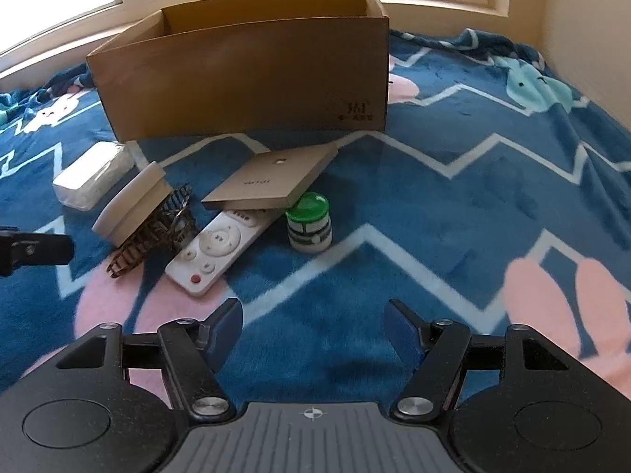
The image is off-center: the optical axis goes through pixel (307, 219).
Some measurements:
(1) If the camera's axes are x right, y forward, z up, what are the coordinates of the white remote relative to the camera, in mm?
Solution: -69, 244, -18
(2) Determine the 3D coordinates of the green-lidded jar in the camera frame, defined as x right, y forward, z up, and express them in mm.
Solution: -2, 236, -3
